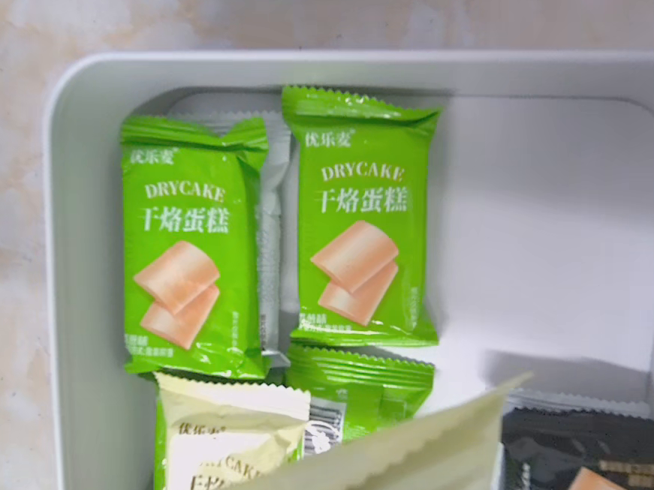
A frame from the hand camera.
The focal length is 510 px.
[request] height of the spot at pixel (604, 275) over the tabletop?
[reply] 0.0 inches
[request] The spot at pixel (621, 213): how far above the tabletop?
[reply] 0.0 inches
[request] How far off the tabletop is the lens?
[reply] 7.2 inches
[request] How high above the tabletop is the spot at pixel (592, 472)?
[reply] 1.4 inches
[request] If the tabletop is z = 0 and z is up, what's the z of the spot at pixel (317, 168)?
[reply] 0.9 inches
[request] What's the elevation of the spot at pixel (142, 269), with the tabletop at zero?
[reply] 1.4 inches
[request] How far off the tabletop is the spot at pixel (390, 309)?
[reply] 0.8 inches
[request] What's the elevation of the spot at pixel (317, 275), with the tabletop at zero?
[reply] 0.9 inches
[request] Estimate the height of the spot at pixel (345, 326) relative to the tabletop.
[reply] 0.8 inches
